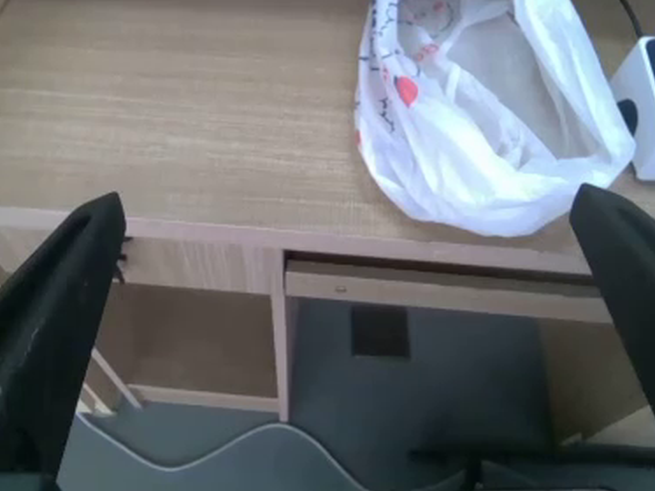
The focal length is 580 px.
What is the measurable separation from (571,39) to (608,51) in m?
0.144

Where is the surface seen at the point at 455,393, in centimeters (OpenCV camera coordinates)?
(24.1, 28.1, 111.9)

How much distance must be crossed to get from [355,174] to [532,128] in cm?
16.2

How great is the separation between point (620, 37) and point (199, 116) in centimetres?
43.6

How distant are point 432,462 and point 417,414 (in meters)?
0.086

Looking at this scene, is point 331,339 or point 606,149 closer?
point 606,149

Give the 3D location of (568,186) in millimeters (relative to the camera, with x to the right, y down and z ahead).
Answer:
(162, -40, 400)

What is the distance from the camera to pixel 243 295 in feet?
3.500

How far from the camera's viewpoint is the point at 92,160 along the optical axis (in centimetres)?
47.2

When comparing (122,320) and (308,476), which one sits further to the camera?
(308,476)

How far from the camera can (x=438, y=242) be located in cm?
45.4

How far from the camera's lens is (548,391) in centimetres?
112.9

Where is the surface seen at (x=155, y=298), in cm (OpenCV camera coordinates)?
(-31.4, 9.9, 104.4)

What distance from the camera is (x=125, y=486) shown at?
38.98 inches

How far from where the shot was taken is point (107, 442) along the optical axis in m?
1.025

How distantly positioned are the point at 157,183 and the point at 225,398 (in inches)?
24.75

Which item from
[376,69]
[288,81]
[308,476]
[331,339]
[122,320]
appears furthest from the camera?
[331,339]

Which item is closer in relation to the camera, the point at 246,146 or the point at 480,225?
the point at 480,225

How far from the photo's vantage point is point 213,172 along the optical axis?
0.473 metres

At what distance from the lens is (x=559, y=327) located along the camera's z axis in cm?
110.5

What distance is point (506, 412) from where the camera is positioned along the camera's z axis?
110.7cm

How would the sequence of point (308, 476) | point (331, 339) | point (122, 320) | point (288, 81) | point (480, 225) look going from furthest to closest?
point (331, 339) → point (308, 476) → point (122, 320) → point (288, 81) → point (480, 225)

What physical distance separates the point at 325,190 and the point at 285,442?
0.706 m
